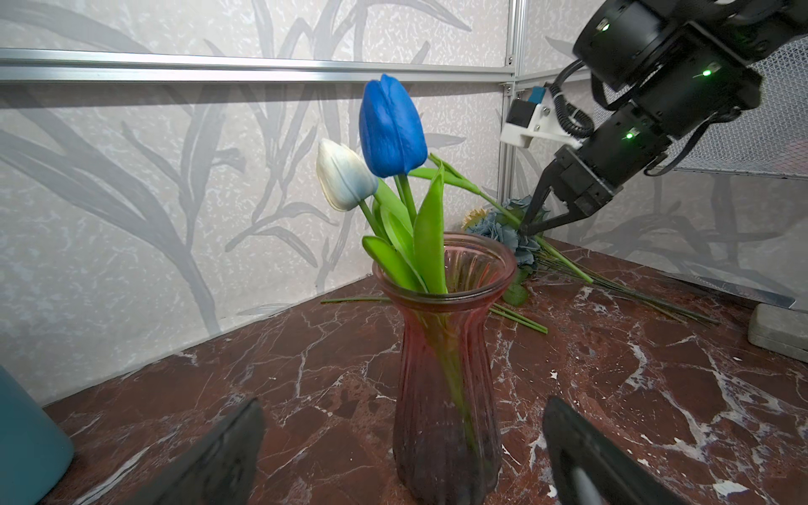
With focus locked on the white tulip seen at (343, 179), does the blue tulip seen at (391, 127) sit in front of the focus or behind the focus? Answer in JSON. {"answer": "in front of the focus"}
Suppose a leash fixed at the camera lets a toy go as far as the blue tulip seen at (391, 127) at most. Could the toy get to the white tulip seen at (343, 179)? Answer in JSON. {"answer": "no"}
